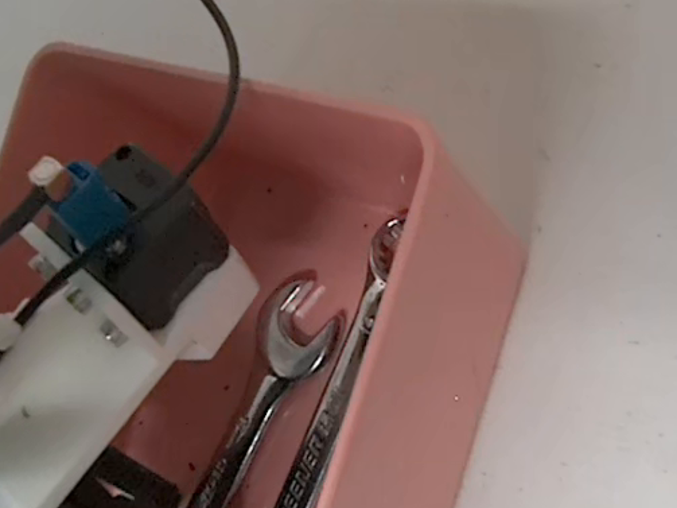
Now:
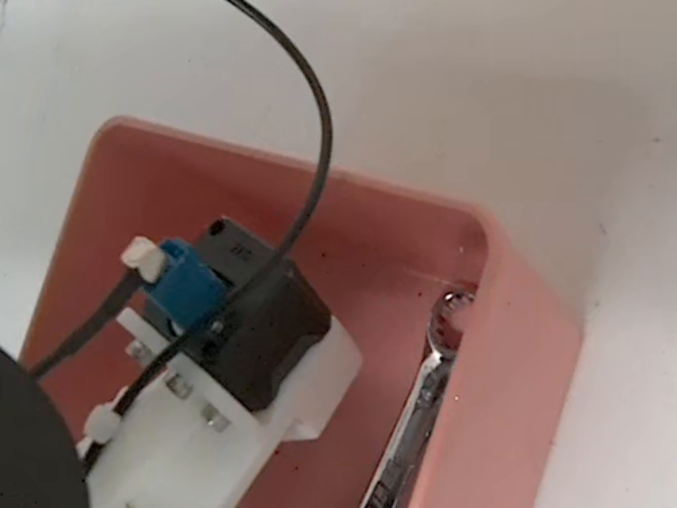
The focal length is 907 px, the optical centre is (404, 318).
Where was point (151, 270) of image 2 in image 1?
moved
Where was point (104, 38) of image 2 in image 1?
out of view
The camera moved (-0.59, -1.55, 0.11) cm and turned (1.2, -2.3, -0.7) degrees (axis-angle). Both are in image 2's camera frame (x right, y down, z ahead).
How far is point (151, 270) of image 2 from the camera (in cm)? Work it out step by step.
Same point in image 1: it moved, so can't triangulate
Depth by eye ≈ 22.3 cm
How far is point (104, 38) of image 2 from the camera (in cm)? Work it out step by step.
Same point in image 1: out of view, so can't triangulate
Depth by eye ≈ 42.9 cm
